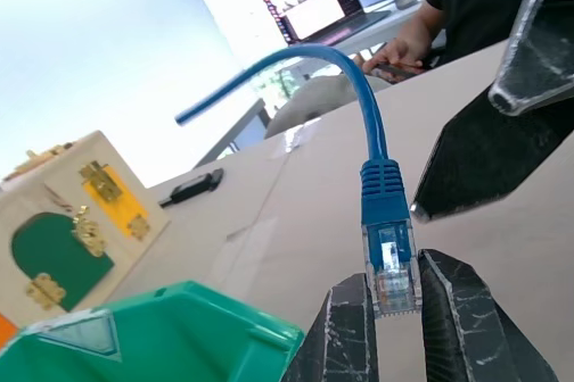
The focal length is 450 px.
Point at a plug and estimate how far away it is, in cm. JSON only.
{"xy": [391, 255], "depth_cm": 10.3}
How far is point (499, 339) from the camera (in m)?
0.066
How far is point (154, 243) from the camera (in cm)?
53.5
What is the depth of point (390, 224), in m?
0.108
